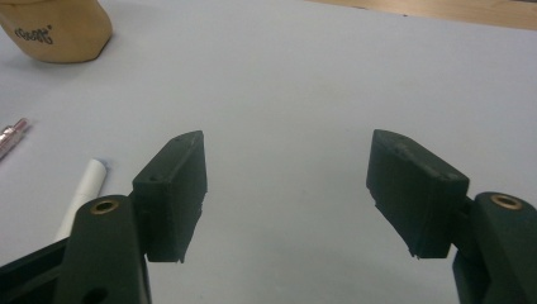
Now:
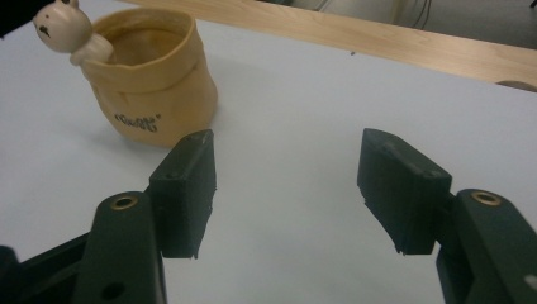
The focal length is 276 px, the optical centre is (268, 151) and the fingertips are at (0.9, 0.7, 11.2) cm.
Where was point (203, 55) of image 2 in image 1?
out of view
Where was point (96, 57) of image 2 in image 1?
out of view
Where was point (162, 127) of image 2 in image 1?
[56, 38]
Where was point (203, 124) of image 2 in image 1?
[98, 43]
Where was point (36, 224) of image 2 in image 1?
out of view
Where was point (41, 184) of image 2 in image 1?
out of view
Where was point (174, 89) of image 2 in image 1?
[56, 2]
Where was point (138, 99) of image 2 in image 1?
[28, 10]
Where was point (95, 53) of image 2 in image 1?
out of view
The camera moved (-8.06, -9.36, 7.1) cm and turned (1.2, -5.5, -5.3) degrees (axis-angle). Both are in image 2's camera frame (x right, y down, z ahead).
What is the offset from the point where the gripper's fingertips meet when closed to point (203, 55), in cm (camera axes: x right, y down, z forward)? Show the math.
In image 1: out of view, so can't triangulate
Depth by eye ≈ 19.1 cm
Right of the camera = (x - centre x) × depth / focal length = (203 - 268) × 19.1 / 276 = -4.5 cm
Down from the camera = (y - centre y) × depth / focal length = (55 - 151) × 19.1 / 276 = -6.6 cm
From the fingertips = (right, down, depth) - fingertips = (-4.5, -6.6, 19.1) - (0.9, 0.7, 11.2) = (-5.4, -7.3, 7.9) cm
If I closed now, would that point be between the fingertips? no
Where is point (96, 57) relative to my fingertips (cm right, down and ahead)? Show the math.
In image 1: out of view, so can't triangulate
Depth by eye ≈ 15.8 cm
Right of the camera = (x - centre x) × depth / focal length = (96 - 268) × 15.8 / 276 = -9.8 cm
Down from the camera = (y - centre y) × depth / focal length = (57 - 151) × 15.8 / 276 = -5.4 cm
From the fingertips = (right, down, depth) - fingertips = (-9.8, -5.4, 15.8) - (0.9, 0.7, 11.2) = (-10.7, -6.1, 4.6) cm
If I closed now, would that point be between the fingertips? no
